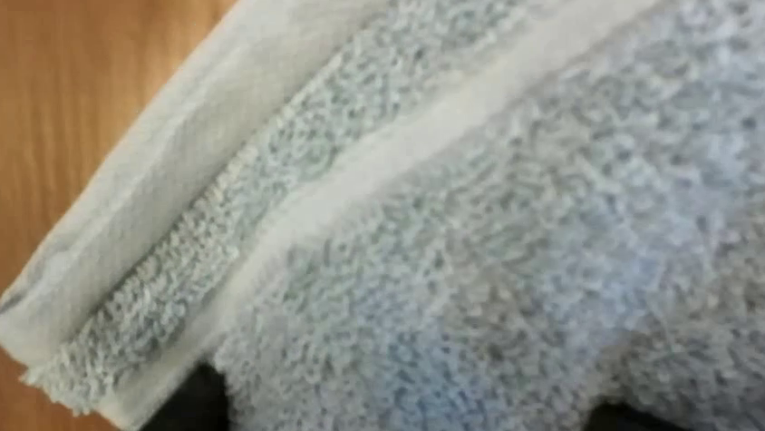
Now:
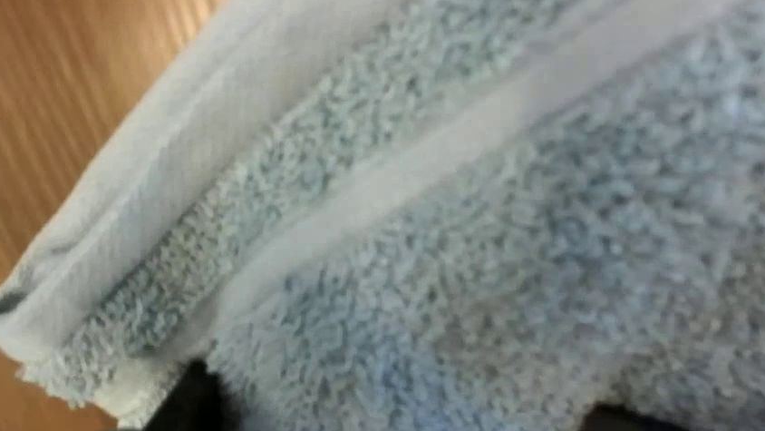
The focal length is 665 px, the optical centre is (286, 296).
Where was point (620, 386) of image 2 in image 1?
moved
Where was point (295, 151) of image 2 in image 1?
moved
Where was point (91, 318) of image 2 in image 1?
moved
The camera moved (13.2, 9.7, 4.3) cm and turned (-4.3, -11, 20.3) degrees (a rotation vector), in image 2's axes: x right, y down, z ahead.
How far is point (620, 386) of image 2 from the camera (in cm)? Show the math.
Same point in image 1: it moved, so can't triangulate
Estimated depth ≈ 12.6 cm
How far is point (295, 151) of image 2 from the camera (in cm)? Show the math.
Same point in image 1: it moved, so can't triangulate
Estimated depth ≈ 12.0 cm
